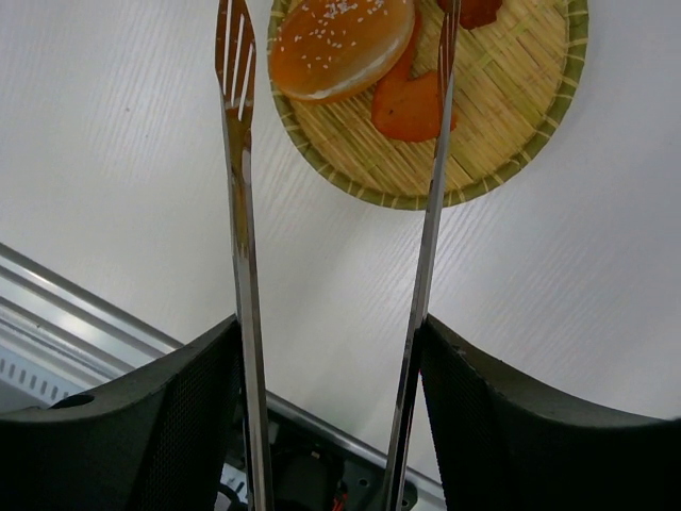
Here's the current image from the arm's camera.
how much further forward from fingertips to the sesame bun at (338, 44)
Around 133 mm forward.
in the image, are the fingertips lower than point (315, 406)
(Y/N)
N.
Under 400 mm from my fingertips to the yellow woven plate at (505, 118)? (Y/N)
Y
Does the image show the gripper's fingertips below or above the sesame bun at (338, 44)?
In the image, the gripper's fingertips are below the sesame bun at (338, 44).
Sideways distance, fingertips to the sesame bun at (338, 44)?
3 mm to the right.
